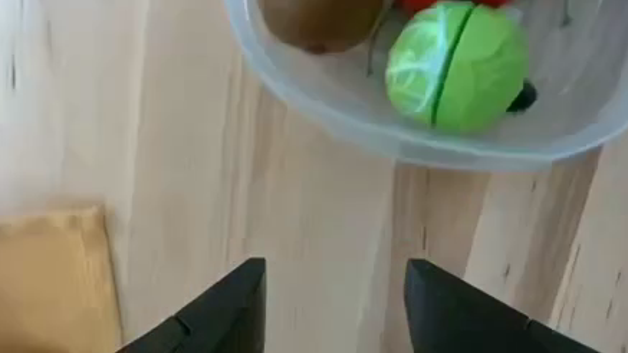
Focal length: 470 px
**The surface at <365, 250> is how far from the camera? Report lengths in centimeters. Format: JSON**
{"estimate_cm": 23.7}

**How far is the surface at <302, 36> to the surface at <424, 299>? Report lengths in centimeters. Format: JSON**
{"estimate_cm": 12.8}

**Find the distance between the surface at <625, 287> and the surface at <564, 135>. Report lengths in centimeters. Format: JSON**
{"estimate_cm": 8.0}

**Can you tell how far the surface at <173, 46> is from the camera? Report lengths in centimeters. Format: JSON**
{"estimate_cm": 23.5}

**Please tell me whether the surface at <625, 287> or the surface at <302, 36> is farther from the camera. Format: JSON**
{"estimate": "surface at <625, 287>"}

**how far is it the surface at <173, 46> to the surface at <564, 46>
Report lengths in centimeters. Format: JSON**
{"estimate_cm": 18.2}

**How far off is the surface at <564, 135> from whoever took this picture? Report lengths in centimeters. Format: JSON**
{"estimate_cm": 21.2}

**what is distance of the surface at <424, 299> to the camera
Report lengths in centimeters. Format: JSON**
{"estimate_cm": 9.1}

